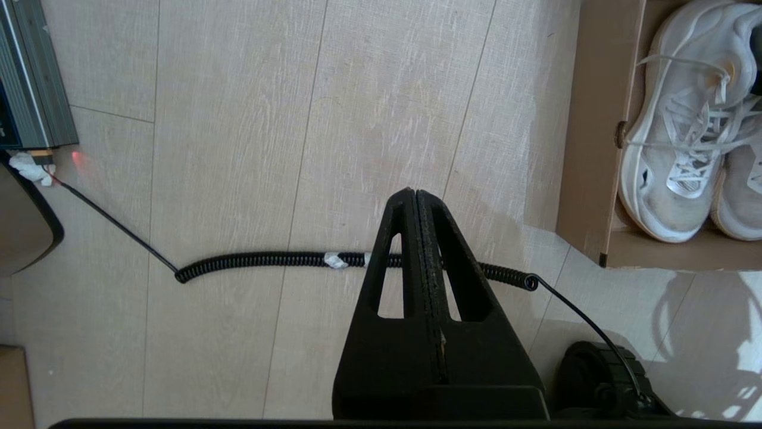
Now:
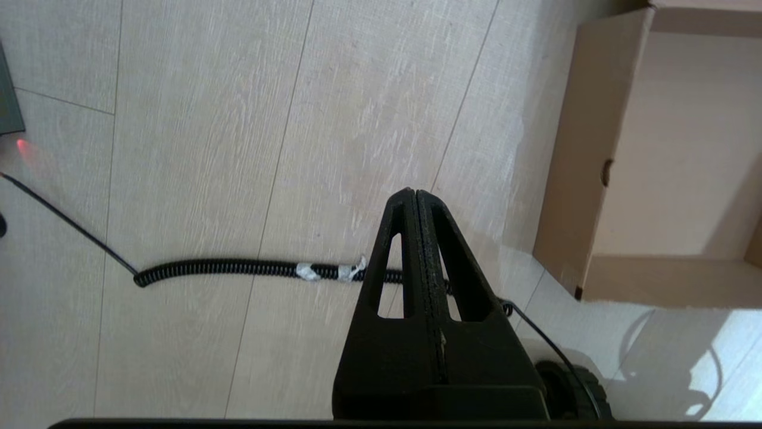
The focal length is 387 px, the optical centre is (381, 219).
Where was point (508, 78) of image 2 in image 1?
[515, 59]
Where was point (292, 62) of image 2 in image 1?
[310, 61]
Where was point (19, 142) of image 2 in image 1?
[74, 153]
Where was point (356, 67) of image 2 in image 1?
[369, 60]
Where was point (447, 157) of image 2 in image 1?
[463, 140]
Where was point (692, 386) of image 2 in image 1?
[741, 366]
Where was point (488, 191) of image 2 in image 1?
[505, 171]
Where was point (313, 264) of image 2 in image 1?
[340, 253]
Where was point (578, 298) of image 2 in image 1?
[603, 265]
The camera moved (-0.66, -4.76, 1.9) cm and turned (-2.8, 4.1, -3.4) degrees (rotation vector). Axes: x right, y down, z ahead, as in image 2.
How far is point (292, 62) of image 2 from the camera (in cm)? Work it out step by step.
Match in image 1: (310, 61)
Lens distortion: small
Corrected for the turn = (310, 61) rotated by (2.8, -4.1, 3.4) degrees = (290, 31)
Disparity in y = 31 - 62 = -31 px
Pixels from centre = 31 - 219 = -188 px
Depth = (focal length * move down - pixels from centre * move ahead) / disparity = (387 * (-4.76) - (-188) * 1.9) / (-31) = (-1842.12 - (-357.2)) / (-31) = -1484.92 / (-31) = 47.9 cm
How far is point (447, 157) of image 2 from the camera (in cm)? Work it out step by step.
Match in image 1: (463, 140)
Lens distortion: small
Corrected for the turn = (463, 140) rotated by (2.8, -4.1, 3.4) degrees = (440, 125)
Disparity in y = 125 - 157 = -32 px
Pixels from centre = 125 - 219 = -94 px
Depth = (focal length * move down - pixels from centre * move ahead) / disparity = (387 * (-4.76) - (-94) * 1.9) / (-32) = (-1842.12 - (-178.6)) / (-32) = -1663.52 / (-32) = 52.0 cm
